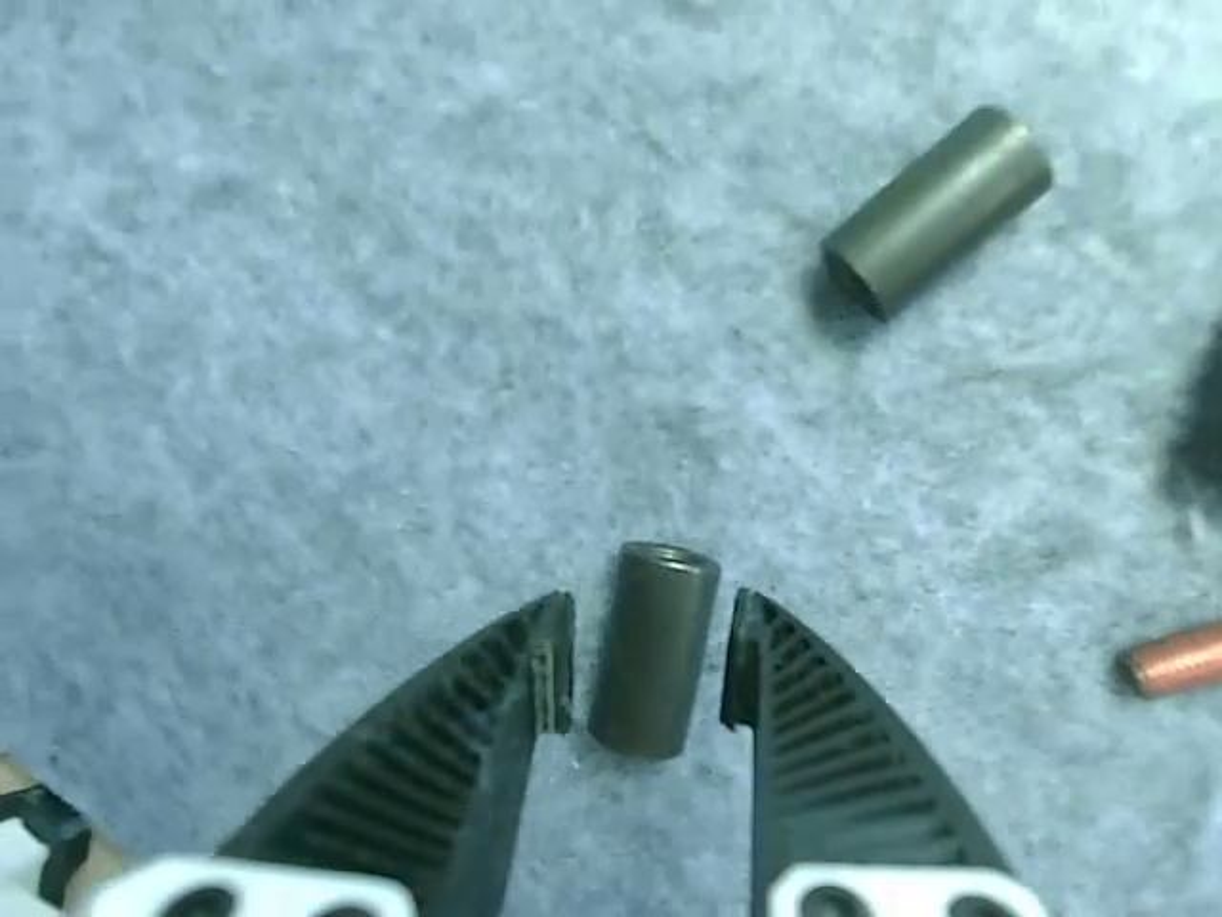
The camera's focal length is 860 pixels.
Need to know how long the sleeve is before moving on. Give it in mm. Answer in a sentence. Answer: Along its longest axis, the sleeve measures 36 mm.
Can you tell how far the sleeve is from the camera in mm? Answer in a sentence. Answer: The sleeve appears at a camera distance of 146 mm.
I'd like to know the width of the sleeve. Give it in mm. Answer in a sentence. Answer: The sleeve is approximately 17 mm in width.
